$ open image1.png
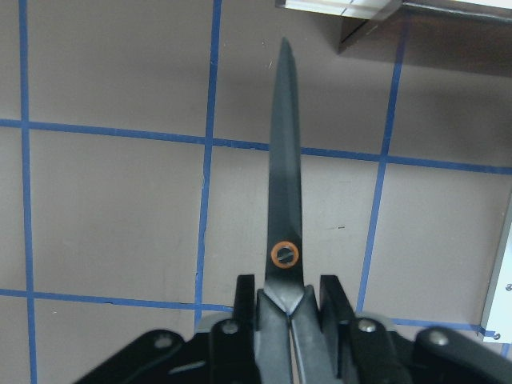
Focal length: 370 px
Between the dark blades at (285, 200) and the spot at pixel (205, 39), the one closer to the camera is the dark blades at (285, 200).
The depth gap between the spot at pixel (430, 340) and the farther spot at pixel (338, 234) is 16 inches.
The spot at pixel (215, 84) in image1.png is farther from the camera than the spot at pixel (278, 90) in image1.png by 13 inches.
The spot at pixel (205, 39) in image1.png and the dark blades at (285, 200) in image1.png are 15 inches apart.
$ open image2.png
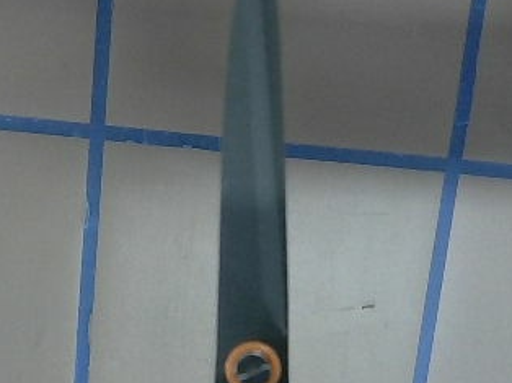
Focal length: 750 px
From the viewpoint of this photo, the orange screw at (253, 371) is 6 inches away.
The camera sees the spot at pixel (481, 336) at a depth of 21 inches.
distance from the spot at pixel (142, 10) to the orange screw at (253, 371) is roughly 15 inches
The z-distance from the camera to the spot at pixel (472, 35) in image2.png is 20 inches.
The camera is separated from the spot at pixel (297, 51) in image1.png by 19 inches.
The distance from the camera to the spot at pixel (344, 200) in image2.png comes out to 20 inches.
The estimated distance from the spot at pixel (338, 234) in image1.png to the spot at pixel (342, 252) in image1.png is 1 inch.
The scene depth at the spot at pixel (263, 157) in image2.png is 6 inches.
